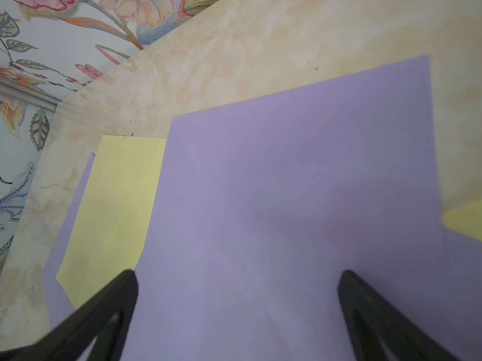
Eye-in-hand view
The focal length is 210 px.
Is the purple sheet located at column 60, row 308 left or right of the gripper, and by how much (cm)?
Left: 22.4 cm
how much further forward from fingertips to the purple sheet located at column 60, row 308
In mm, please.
97 mm
